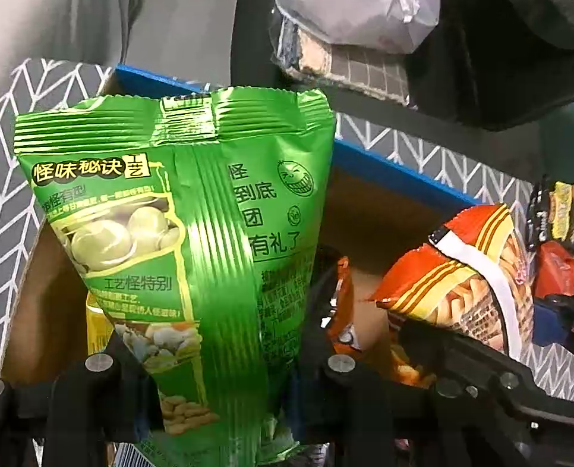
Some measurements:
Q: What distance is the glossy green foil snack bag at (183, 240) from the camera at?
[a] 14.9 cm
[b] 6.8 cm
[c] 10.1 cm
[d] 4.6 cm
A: b
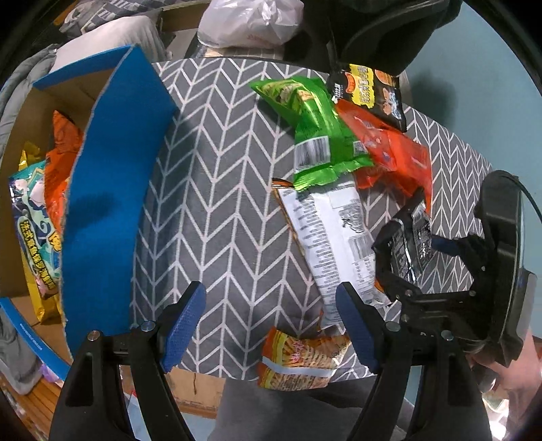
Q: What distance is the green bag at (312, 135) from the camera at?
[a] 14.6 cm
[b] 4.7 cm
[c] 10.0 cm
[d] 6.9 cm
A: a
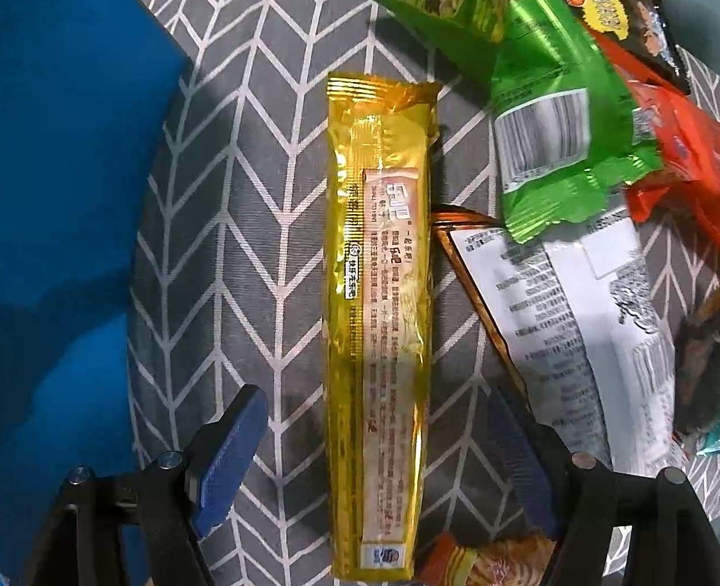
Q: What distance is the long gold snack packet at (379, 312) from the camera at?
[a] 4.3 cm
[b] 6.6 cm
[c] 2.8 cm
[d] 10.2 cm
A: d
